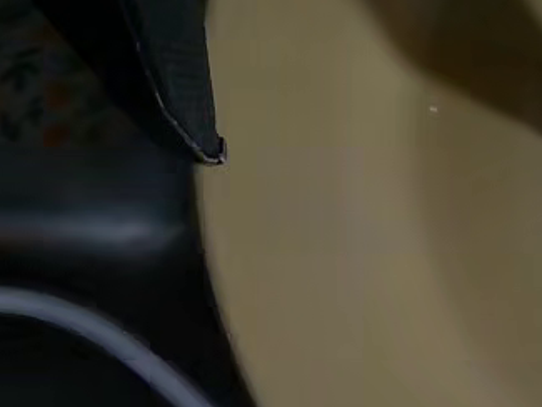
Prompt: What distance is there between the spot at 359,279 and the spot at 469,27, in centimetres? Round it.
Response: ~5 centimetres

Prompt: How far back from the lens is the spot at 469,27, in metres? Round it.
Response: ~0.12 metres

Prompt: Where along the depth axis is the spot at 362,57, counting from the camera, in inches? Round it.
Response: ~5 inches

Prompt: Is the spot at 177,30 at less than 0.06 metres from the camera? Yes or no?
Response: No

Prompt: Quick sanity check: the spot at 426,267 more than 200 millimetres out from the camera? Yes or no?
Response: No

